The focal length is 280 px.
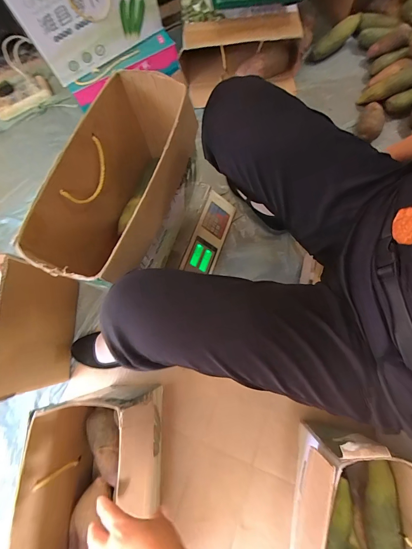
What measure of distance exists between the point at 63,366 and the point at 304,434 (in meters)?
0.571

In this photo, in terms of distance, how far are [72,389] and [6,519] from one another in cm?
31.8

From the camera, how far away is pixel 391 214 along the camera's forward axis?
12.51 inches

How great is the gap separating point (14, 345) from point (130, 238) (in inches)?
13.29

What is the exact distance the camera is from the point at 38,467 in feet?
1.540

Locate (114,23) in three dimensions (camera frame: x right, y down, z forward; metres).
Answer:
(-0.246, -0.683, 0.711)

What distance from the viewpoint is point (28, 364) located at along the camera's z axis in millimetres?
591

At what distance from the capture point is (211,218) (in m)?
0.728

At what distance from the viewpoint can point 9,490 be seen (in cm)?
69.4

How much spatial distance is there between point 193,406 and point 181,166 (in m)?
0.543

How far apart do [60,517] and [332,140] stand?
29.56 inches

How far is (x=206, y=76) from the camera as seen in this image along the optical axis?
2.927 ft

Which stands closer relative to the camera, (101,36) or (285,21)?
(101,36)

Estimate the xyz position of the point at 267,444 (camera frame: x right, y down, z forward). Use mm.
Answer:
(139, 375, 651)

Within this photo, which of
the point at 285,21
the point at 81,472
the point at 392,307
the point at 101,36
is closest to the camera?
the point at 392,307

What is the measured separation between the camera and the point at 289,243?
0.742 metres

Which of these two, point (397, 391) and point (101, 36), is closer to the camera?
point (397, 391)

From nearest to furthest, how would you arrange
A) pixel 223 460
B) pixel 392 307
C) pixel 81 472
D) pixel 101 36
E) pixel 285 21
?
1. pixel 392 307
2. pixel 81 472
3. pixel 223 460
4. pixel 101 36
5. pixel 285 21

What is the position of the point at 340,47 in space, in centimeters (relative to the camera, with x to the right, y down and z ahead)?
(45.4, -76.5, 87.0)

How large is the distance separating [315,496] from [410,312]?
31.7 centimetres

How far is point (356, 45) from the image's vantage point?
2.880 ft

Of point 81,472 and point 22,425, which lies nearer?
point 81,472

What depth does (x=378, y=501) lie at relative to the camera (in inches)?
19.39
